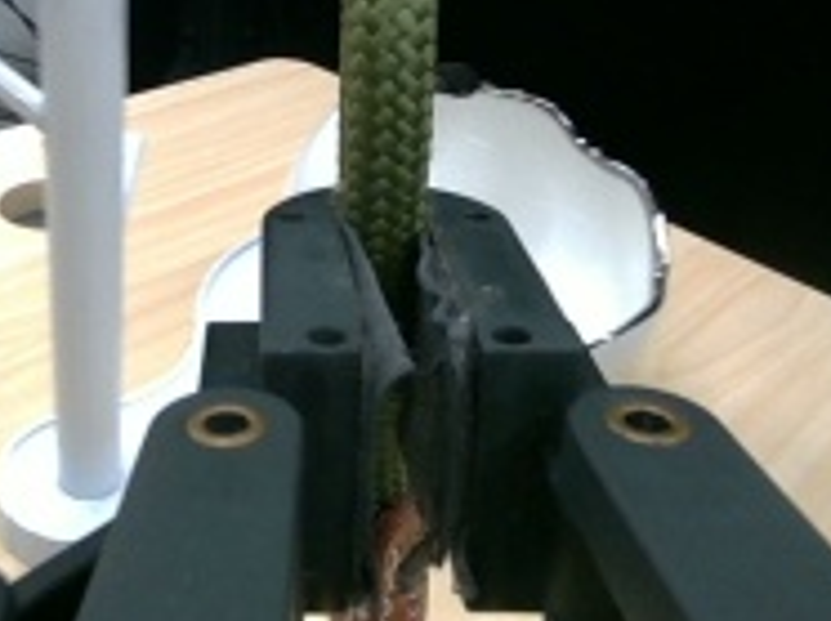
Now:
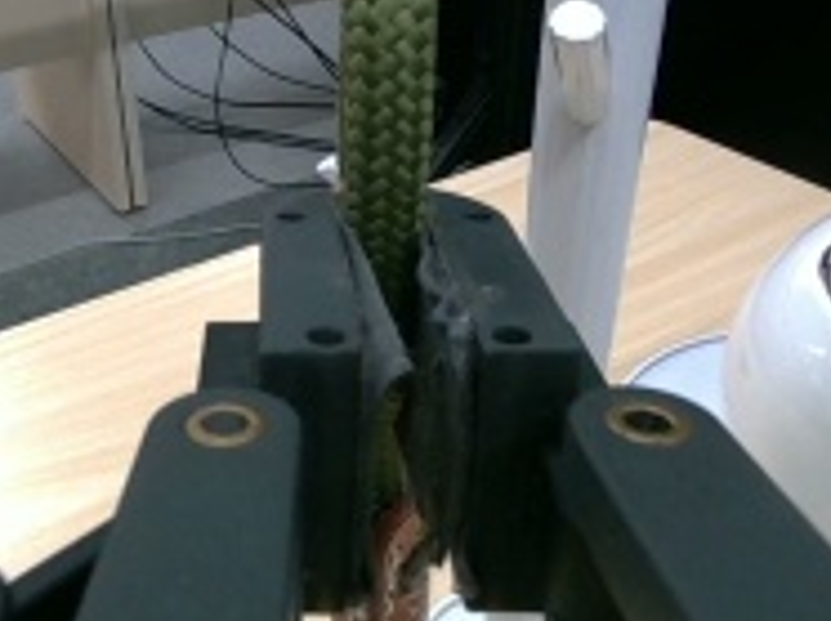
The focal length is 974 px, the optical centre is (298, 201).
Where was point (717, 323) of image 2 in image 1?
hidden
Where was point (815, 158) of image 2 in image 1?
hidden
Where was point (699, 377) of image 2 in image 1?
hidden
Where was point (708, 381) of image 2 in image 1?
hidden
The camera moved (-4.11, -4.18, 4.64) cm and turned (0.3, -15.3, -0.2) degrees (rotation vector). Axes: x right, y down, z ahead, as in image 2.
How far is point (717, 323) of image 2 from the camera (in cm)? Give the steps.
Same point in image 1: hidden, so can't triangulate
Depth by eye ~ 42.3 cm
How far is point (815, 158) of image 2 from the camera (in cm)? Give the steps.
Same point in image 1: hidden, so can't triangulate
Depth by eye ~ 111.5 cm
